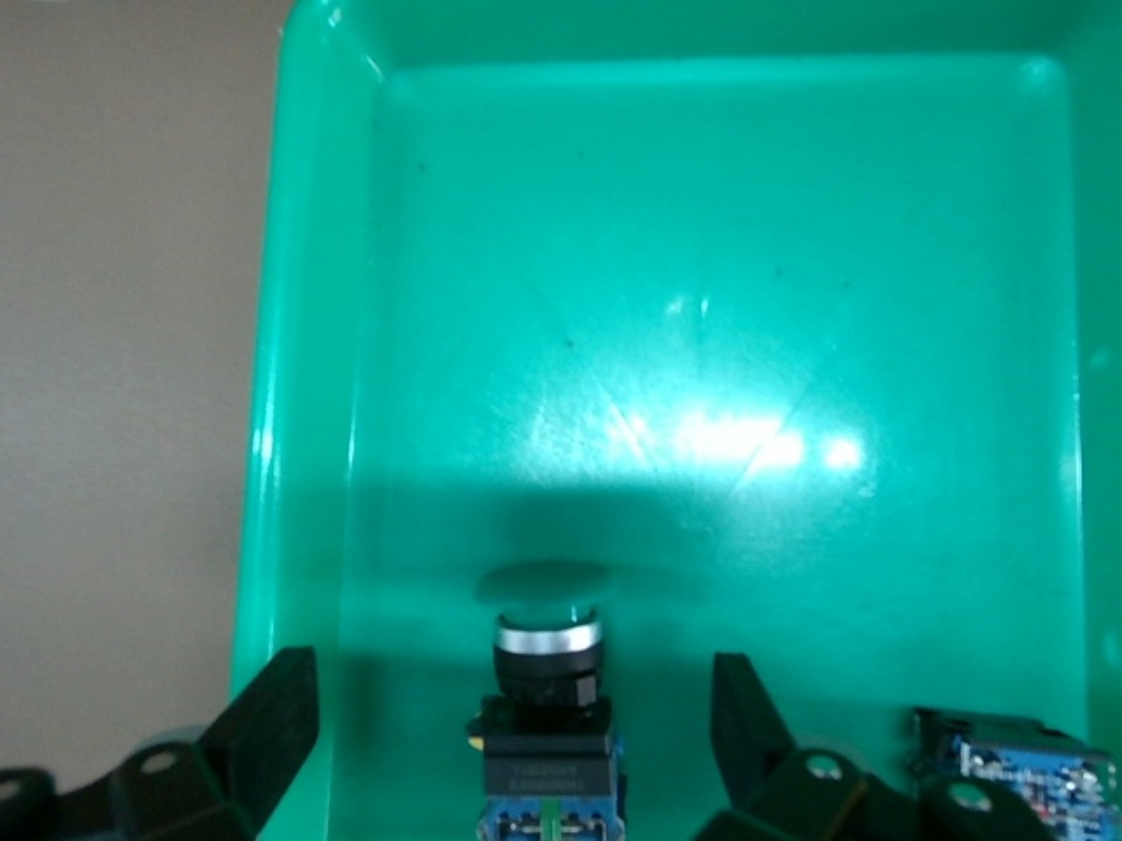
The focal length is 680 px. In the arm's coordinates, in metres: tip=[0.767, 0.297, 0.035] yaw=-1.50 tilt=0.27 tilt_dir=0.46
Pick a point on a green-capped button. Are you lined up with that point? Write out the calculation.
Green-capped button: pixel (547, 692)
Going straight down, the gripper lands at: (523, 666)
Gap right in the picture ≈ 0.006 m
Gap up in the picture ≈ -0.006 m
Picture right, in the arm's axes = (cos(yaw), sin(yaw)) = (cos(-1.50), sin(-1.50)) = (0.071, -0.997)
Picture up, in the arm's axes = (-sin(yaw), cos(yaw)) = (0.997, 0.071)
Move = gap right × picture right + gap up × picture up = 0.006 × (0.071, -0.997) + (-0.006) × (0.997, 0.071) = (-0.006, -0.006) m
Goal = tip + move = (0.767, 0.297) + (-0.006, -0.006) = (0.761, 0.291) m
Length of the move = √((-0.006)² + (-0.006)²) = 0.008 m
Lined up (within 0.02 m)? 0.008 < 0.02, so yes
